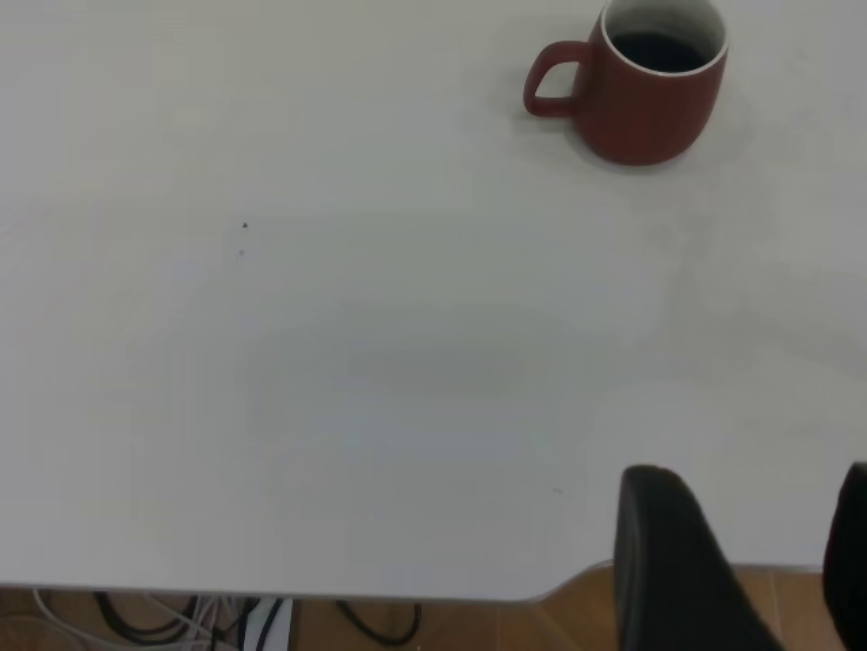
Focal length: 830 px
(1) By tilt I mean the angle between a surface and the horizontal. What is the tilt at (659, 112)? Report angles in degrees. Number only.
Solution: 87
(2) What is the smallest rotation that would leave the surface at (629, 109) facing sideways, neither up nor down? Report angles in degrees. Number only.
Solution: 3
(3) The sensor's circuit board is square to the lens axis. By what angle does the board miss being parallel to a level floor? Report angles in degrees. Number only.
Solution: 26
